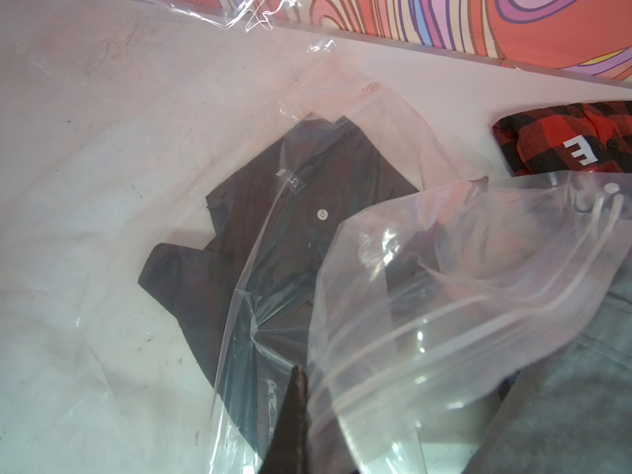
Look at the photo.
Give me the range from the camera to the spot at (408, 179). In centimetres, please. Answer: 34
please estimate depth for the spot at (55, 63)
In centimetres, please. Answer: 29
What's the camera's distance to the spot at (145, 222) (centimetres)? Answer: 27
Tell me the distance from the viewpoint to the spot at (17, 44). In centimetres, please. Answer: 29
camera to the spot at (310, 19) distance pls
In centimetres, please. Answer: 39
